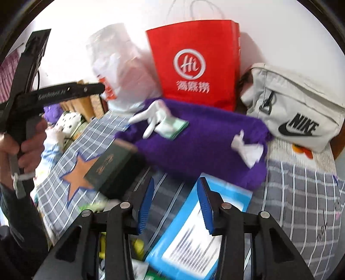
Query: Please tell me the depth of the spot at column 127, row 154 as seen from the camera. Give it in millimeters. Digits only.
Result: 253
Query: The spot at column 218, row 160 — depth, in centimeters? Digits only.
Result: 27.3
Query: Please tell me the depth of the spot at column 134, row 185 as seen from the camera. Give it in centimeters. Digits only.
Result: 27.2
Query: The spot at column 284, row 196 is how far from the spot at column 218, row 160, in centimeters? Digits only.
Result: 16.9
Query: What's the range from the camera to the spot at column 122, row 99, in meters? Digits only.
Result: 0.402
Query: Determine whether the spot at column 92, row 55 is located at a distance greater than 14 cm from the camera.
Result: Yes
